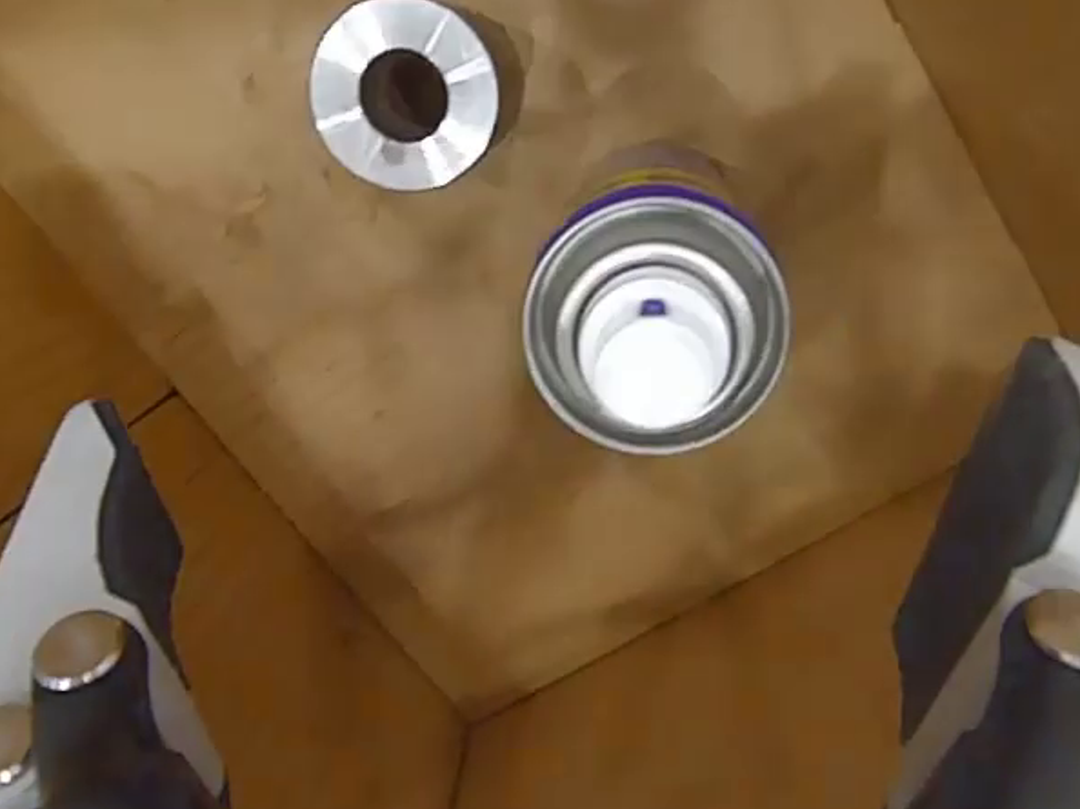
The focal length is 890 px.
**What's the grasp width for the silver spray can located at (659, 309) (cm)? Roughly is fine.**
~4 centimetres.

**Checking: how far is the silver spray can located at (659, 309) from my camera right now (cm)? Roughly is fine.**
~13 centimetres.

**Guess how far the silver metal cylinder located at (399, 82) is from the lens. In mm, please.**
~185 millimetres.

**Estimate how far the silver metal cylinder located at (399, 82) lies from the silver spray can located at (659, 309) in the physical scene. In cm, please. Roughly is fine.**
~9 centimetres.

